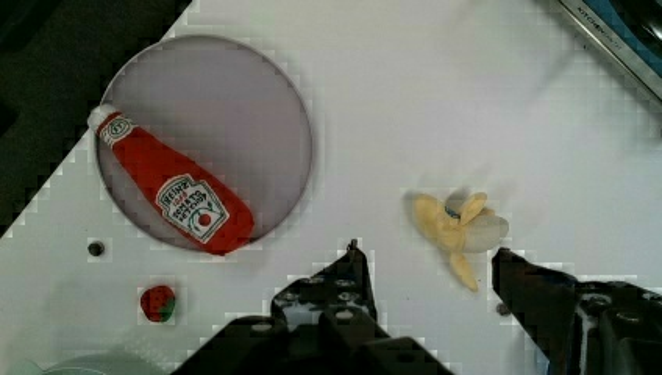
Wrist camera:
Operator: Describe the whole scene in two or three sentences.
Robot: A white tabletop is seen from above, with a red Heinz tomato ketchup bottle lying across a round grayish plate on the left. A small red strawberry-like item and a small dark object sit below the plate, and a yellow peeled-banana-like item lies to the right. Black gripper fingers reach in from the bottom edge, and part of a metallic and blue appliance shows in the top right corner.
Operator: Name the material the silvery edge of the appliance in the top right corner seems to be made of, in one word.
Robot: Metal
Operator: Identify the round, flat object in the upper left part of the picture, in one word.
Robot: Plate
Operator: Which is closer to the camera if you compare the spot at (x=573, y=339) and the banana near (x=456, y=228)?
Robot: The spot at (x=573, y=339)
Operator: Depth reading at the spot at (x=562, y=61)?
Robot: Around 0.582 m
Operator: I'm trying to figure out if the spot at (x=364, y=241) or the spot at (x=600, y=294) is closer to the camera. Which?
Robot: The spot at (x=600, y=294)
